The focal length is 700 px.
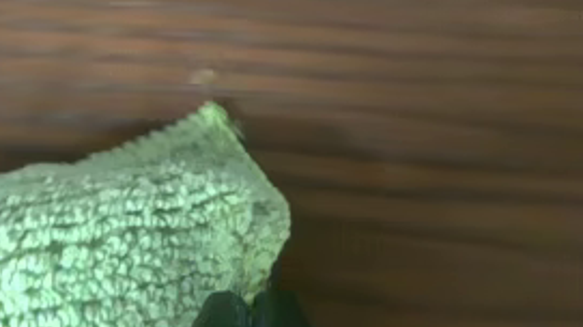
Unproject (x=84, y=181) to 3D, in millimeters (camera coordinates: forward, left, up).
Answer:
(121, 36, -3)

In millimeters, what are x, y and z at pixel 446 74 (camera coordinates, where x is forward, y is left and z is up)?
(130, -28, 17)

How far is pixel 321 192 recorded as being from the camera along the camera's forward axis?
0.423ft

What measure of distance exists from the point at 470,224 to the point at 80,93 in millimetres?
77

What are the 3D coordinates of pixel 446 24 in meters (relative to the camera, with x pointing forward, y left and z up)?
(0.131, -0.029, 0.026)

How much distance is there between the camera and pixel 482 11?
0.431 feet

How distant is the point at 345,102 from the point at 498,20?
0.032 metres

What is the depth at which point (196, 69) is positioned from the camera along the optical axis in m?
0.133

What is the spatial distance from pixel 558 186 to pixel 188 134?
0.066m

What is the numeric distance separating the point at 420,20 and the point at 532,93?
24 mm

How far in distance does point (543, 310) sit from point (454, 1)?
5.7 centimetres

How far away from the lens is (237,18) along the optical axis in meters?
0.134

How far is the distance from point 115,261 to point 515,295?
6.8 centimetres

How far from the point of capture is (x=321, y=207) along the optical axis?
0.129m

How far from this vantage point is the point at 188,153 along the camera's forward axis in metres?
0.123

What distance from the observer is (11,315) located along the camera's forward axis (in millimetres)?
114

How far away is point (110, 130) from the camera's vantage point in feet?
0.436

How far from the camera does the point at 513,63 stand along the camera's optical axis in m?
0.130
